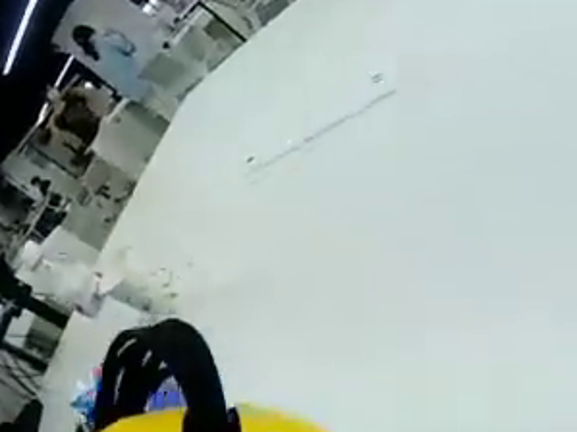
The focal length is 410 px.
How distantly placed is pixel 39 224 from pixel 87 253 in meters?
3.29

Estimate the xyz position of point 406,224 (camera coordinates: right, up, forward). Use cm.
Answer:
(8.2, -0.5, 27.3)

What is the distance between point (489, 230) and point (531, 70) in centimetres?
13.7

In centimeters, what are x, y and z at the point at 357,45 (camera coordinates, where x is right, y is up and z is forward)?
(9.9, 22.1, 49.6)

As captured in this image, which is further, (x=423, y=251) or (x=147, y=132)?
(x=147, y=132)

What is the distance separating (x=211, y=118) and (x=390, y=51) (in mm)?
479

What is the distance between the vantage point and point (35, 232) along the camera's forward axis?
458.1 centimetres

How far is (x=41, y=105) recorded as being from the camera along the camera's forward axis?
4.58 m

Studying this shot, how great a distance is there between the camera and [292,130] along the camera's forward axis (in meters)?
0.50

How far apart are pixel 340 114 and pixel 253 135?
18.2 cm

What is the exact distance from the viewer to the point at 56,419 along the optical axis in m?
0.49

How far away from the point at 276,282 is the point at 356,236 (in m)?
0.08

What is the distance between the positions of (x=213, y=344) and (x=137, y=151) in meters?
4.38

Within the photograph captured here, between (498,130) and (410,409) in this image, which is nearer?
(410,409)

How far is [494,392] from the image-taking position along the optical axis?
0.533ft

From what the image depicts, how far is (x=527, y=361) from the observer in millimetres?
159

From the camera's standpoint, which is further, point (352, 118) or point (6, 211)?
point (6, 211)

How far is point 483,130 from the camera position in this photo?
264 mm

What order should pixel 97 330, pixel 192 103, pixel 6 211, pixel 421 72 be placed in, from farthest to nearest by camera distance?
pixel 6 211
pixel 192 103
pixel 97 330
pixel 421 72

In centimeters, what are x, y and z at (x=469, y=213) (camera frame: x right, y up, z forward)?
(11.4, 0.2, 23.7)

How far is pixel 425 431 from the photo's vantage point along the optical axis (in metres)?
0.17

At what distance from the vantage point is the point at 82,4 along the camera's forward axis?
178.00 inches

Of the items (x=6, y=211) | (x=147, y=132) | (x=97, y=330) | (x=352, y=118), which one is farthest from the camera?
(x=6, y=211)
